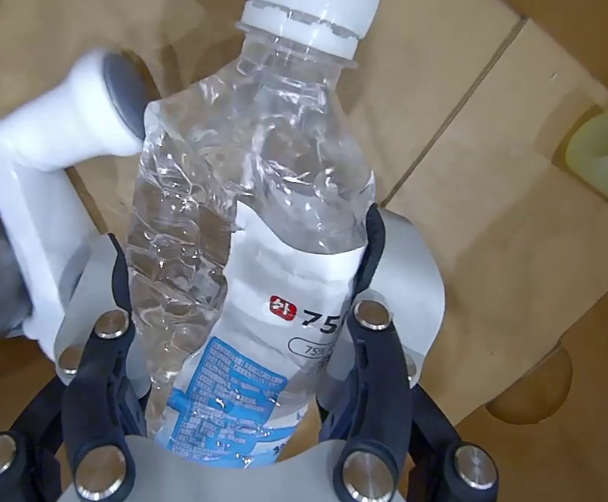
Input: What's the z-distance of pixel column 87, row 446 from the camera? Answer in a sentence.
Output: It's roughly 58 mm from the lens.
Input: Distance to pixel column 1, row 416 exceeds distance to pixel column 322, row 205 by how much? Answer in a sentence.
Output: Depth difference is 43 mm.
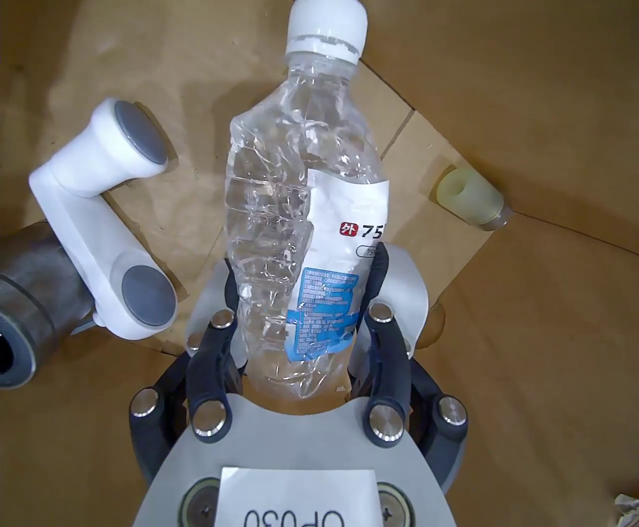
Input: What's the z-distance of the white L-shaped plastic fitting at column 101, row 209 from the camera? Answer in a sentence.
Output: It's roughly 111 mm from the lens.
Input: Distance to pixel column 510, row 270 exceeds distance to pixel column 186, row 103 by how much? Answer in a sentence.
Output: Depth difference is 41 mm.
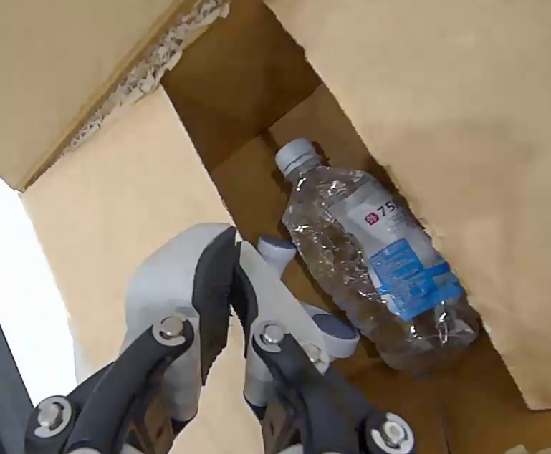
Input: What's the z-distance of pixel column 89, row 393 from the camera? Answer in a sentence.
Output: It's roughly 70 mm from the lens.
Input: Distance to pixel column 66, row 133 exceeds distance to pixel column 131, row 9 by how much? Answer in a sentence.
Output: Depth difference is 25 mm.
